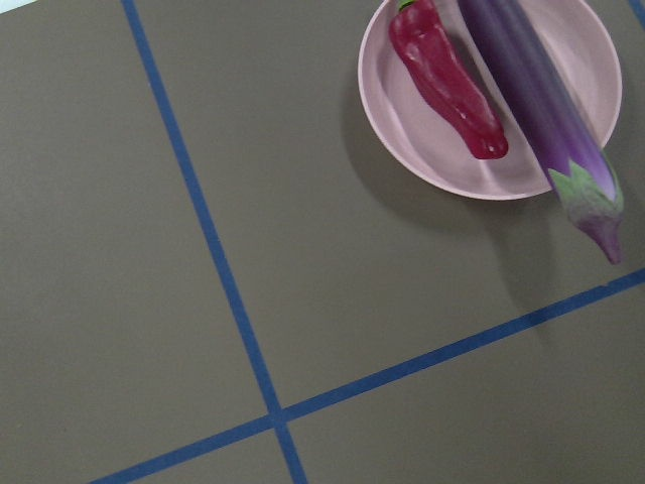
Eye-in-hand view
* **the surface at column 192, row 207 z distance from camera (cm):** 37.9
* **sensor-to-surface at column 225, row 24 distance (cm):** 40.4
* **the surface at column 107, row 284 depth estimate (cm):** 37.1
